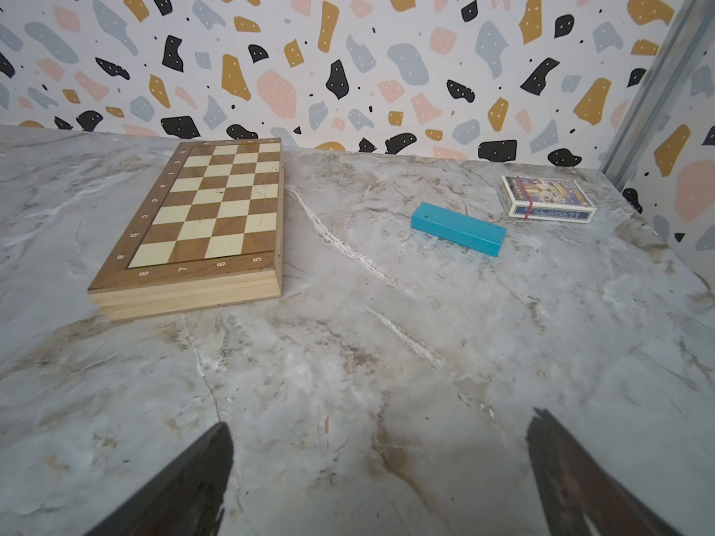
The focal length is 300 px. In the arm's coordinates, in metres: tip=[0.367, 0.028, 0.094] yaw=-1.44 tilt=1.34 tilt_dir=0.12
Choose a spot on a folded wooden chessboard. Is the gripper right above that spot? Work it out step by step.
Folded wooden chessboard: at (201, 217)
Spot straight below the gripper: (375, 513)
Error right in the picture ~ -0.157 m
Error up in the picture ~ 0.182 m
Picture right, in the arm's axes = (cos(yaw), sin(yaw)) = (cos(-1.44), sin(-1.44)) = (0.130, -0.991)
Picture up, in the arm's axes = (-sin(yaw), cos(yaw)) = (0.991, 0.130)
Move = error right * picture right + error up * picture up = -0.157 * (0.130, -0.991) + 0.182 * (0.991, 0.130) = (0.160, 0.179) m
Target = tip + move = (0.367, 0.028) + (0.160, 0.179) = (0.527, 0.207) m
Distance to move = sqrt(0.160**2 + 0.179**2) = 0.240 m
Lined up (within 0.02 m)? 0.240 >= 0.02, so no
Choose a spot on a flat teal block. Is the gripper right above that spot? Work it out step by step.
Flat teal block: at (458, 228)
Spot straight below the gripper: (375, 513)
Error right in the picture ~ 0.073 m
Error up in the picture ~ 0.205 m
Picture right, in the arm's axes = (cos(yaw), sin(yaw)) = (cos(-1.44), sin(-1.44)) = (0.130, -0.991)
Picture up, in the arm's axes = (-sin(yaw), cos(yaw)) = (0.991, 0.130)
Move = error right * picture right + error up * picture up = 0.073 * (0.130, -0.991) + 0.205 * (0.991, 0.130) = (0.213, -0.046) m
Target = tip + move = (0.367, 0.028) + (0.213, -0.046) = (0.580, -0.018) m
Distance to move = sqrt(0.213**2 + (-0.046)**2) = 0.218 m
Lined up (within 0.02 m)? 0.218 >= 0.02, so no
